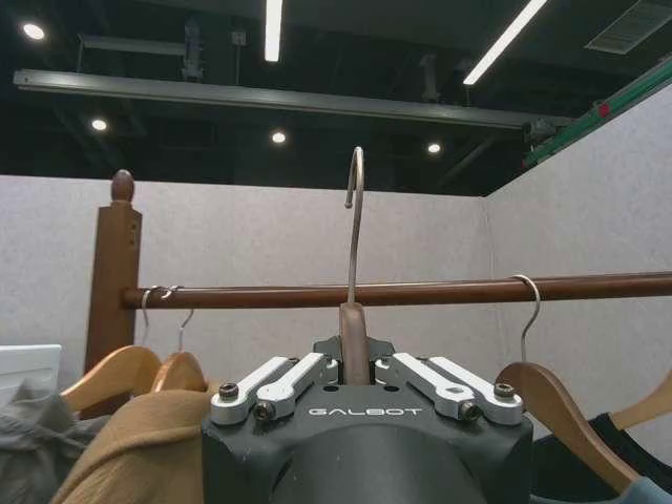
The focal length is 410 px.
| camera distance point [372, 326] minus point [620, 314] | 0.8 meters |
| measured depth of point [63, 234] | 1.7 meters |
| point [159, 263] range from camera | 1.9 meters |
